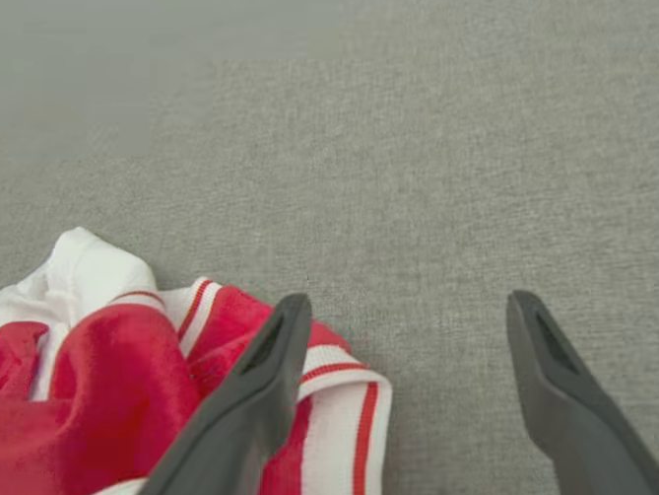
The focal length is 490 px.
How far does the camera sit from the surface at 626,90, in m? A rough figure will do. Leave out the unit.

0.17

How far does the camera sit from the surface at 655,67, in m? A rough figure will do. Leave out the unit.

0.17

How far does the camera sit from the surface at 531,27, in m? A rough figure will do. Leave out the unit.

0.21

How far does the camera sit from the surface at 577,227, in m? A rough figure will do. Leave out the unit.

0.15

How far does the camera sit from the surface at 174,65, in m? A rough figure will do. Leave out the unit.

0.32

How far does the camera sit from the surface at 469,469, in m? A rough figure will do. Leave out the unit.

0.12

